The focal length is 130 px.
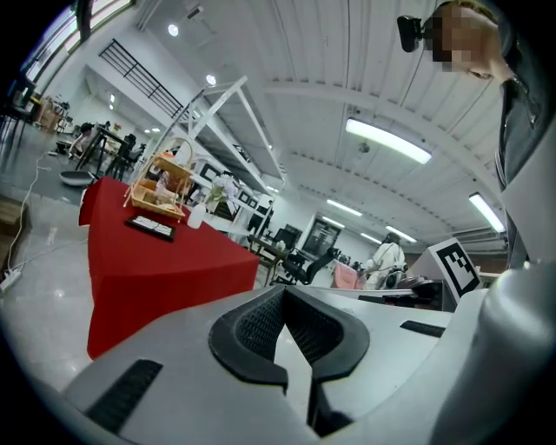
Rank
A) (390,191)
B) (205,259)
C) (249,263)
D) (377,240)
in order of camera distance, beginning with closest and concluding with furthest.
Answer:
(205,259) → (249,263) → (390,191) → (377,240)

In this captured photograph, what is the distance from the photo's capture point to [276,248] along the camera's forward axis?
2067mm

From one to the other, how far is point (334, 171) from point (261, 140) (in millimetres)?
2257

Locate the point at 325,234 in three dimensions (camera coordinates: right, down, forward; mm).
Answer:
(1519, 459, 4437)

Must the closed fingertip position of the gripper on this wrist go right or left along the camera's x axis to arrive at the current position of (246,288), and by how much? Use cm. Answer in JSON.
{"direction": "left", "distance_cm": 18.6}

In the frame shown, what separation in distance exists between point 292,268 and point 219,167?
1740 mm

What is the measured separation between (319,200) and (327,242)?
4.954ft

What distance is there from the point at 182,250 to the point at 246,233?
2.022m

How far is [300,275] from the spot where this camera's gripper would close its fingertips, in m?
2.069

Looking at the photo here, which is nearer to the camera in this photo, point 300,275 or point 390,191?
point 300,275

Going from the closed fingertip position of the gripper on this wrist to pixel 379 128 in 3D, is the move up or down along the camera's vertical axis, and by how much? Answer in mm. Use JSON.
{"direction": "up", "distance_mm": 1169}

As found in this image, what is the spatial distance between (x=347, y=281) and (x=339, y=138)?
244.6 cm

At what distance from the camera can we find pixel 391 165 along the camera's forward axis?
1.906 m

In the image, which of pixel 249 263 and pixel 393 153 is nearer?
pixel 249 263

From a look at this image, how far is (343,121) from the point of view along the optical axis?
1.661 metres

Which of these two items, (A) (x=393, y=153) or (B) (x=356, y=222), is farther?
(B) (x=356, y=222)

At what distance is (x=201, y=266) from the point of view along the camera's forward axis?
313 millimetres

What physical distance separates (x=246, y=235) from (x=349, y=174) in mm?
2675

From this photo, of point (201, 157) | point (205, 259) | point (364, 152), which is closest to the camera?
point (205, 259)

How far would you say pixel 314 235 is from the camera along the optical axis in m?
4.510

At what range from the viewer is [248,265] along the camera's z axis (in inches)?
21.99

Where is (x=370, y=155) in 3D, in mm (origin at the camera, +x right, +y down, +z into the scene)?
(1634, -1217, 2003)

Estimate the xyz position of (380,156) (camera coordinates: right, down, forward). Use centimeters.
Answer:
(175.2, -116.3, 188.1)

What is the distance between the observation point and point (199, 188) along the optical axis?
3.864 m

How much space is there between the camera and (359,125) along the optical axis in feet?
4.212

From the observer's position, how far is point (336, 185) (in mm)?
3694

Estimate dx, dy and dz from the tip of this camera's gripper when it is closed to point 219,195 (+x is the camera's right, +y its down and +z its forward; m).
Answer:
(-0.304, -0.177, 0.474)
